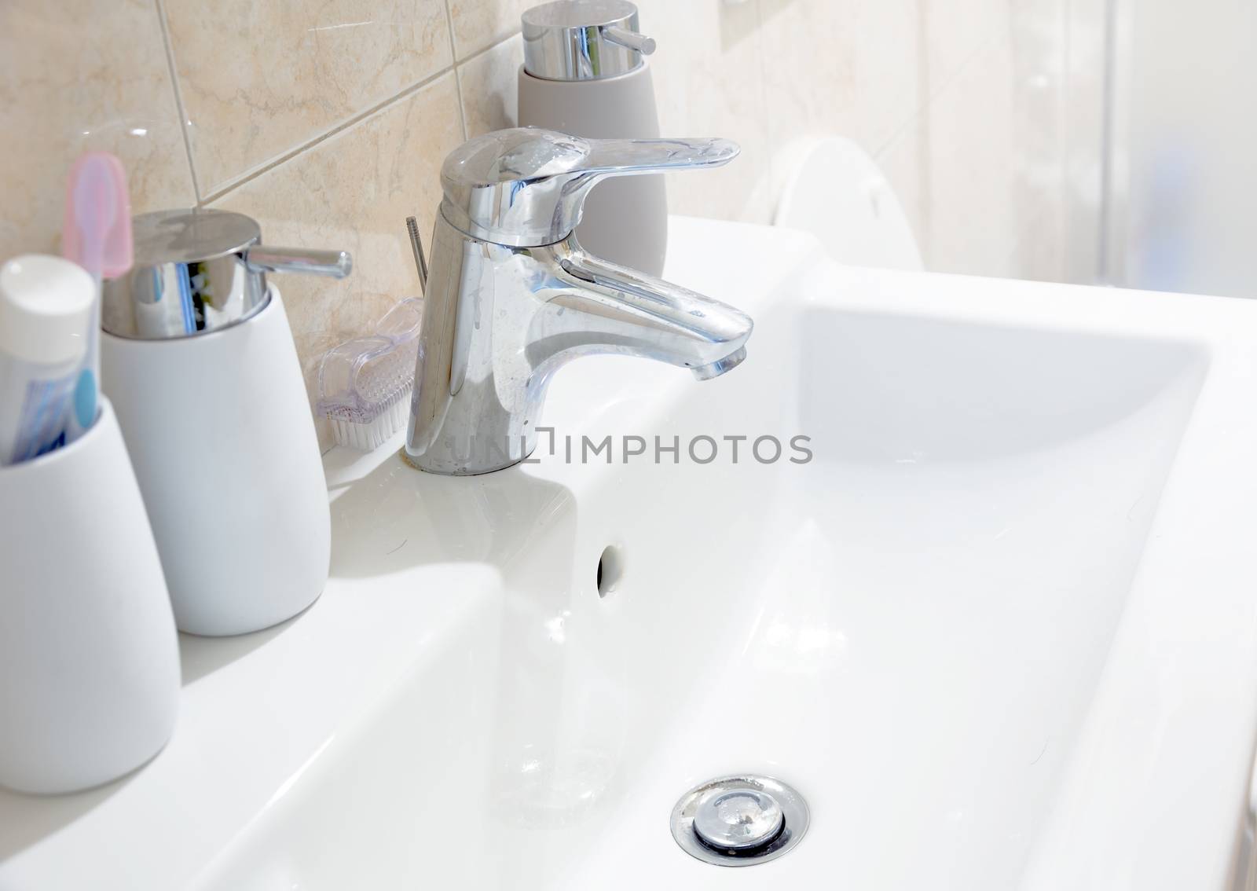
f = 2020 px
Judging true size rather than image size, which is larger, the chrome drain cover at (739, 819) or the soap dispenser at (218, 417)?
soap dispenser
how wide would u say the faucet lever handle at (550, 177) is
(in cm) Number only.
4.6
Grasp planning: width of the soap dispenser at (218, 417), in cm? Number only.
7.0
